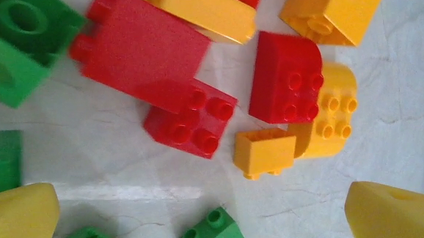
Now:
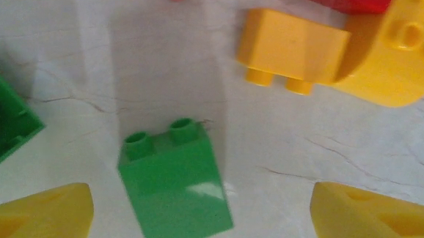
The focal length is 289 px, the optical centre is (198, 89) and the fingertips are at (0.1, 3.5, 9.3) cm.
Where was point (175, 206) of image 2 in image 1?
out of view
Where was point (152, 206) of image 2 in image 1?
out of view
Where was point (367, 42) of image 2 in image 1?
[307, 137]
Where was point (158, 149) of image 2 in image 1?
out of view
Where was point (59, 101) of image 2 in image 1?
[135, 230]
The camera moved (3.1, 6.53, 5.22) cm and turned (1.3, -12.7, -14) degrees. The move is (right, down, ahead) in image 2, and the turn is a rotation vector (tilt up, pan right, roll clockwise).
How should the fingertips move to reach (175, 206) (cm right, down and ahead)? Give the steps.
In image 1: out of view, so can't triangulate
Estimated depth ≈ 9.8 cm
Right of the camera = (x - centre x) * depth / focal length = (175 - 198) * 9.8 / 289 = -0.8 cm
Down from the camera = (y - centre y) * depth / focal length = (206 - 89) * 9.8 / 289 = 4.0 cm
From the fingertips = (right, down, depth) - fingertips = (-0.8, 4.0, 9.8) - (0.1, 3.5, 9.3) = (-0.9, 0.5, 0.5) cm
Between the fingers? yes
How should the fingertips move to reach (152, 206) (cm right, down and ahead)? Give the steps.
In image 1: out of view, so can't triangulate
Estimated depth ≈ 9.6 cm
Right of the camera = (x - centre x) * depth / focal length = (152 - 198) * 9.6 / 289 = -1.5 cm
Down from the camera = (y - centre y) * depth / focal length = (206 - 89) * 9.6 / 289 = 3.9 cm
From the fingertips = (right, down, depth) - fingertips = (-1.5, 3.9, 9.6) - (0.1, 3.5, 9.3) = (-1.6, 0.4, 0.3) cm
Between the fingers? yes
